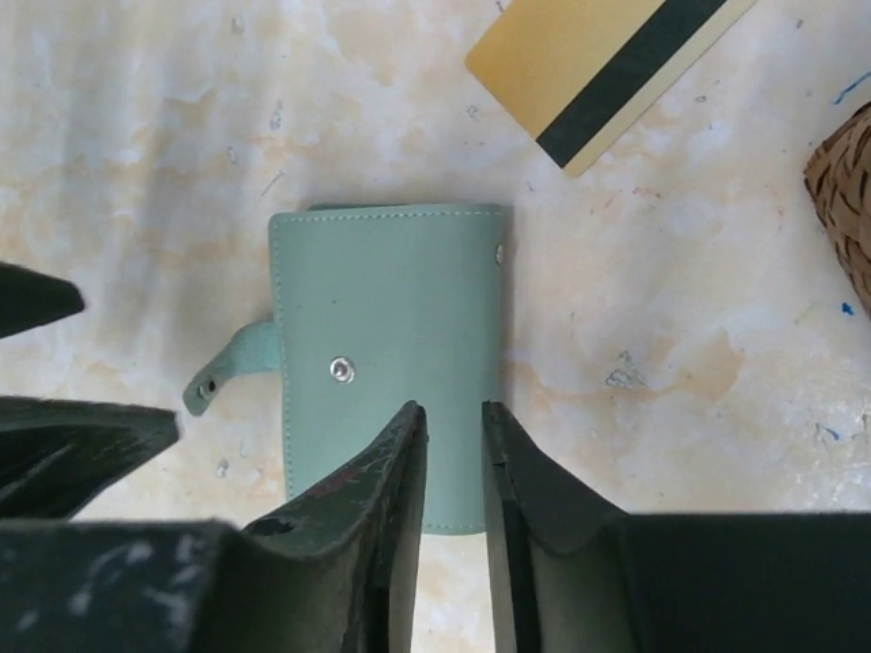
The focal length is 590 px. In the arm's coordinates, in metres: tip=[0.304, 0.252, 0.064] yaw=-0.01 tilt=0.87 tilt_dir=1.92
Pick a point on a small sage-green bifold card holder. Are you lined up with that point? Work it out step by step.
Small sage-green bifold card holder: pixel (380, 336)
Where the gripper would land if lowered straight down: (516, 383)
Gap right in the picture ~ -0.039 m
Gap up in the picture ~ 0.016 m
Picture right, in the arm's axes = (cos(yaw), sin(yaw)) = (cos(-0.01), sin(-0.01)) = (1.000, -0.010)
Picture up, in the arm's axes = (-sin(yaw), cos(yaw)) = (0.010, 1.000)
Move = gap right * picture right + gap up * picture up = -0.039 * (1.000, -0.010) + 0.016 * (0.010, 1.000) = (-0.039, 0.016) m
New position = tip + move = (0.304, 0.252) + (-0.039, 0.016) = (0.265, 0.268) m
Length of the move = sqrt((-0.039)**2 + 0.016**2) = 0.042 m
Lined up (within 0.02 m)? 0.042 >= 0.02, so no
